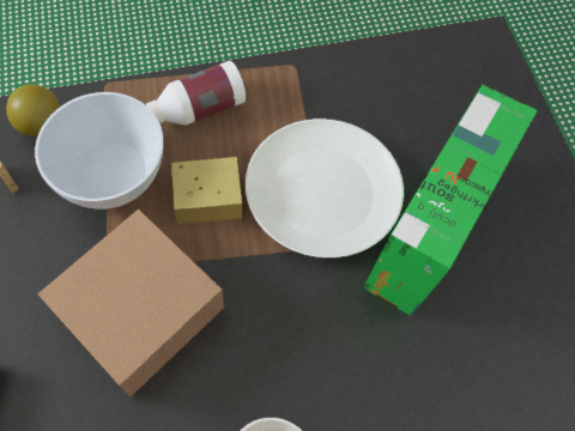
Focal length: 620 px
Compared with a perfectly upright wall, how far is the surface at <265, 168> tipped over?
64 degrees
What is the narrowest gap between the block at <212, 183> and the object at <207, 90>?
0.067 m
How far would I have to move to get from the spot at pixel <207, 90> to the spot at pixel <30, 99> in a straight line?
0.221 m
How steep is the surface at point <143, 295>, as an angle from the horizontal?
0 degrees
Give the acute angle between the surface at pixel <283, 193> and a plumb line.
90 degrees
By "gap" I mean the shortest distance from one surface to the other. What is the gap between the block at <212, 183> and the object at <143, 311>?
0.034 m
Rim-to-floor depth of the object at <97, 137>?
0.067 m
